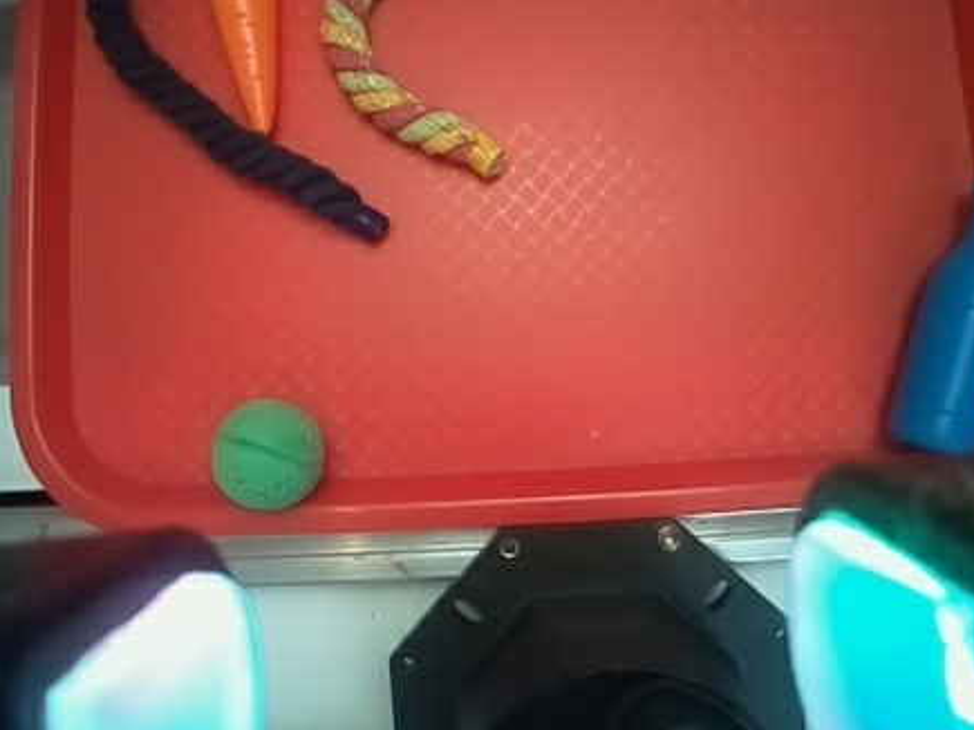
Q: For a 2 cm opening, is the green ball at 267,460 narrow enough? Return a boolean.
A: False
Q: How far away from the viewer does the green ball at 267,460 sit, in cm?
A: It's roughly 27.1 cm from the lens.
